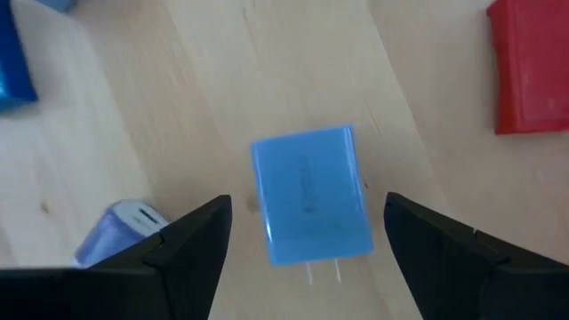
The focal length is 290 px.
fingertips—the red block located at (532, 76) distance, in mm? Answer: 108 mm
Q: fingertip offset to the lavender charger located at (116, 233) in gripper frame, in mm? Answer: 83 mm to the left, then 18 mm down, then 9 mm forward
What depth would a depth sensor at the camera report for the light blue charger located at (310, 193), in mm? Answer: 114 mm
